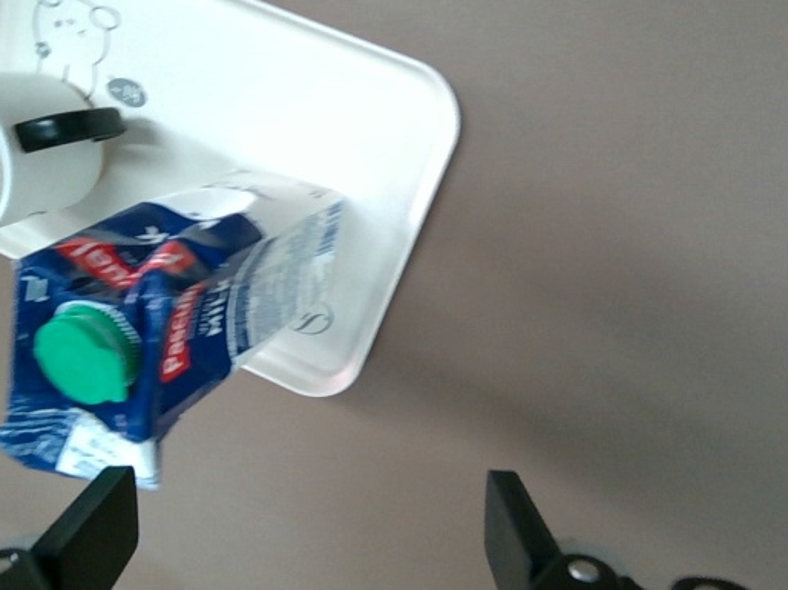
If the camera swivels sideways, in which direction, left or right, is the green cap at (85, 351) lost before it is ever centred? right
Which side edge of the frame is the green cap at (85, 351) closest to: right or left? left
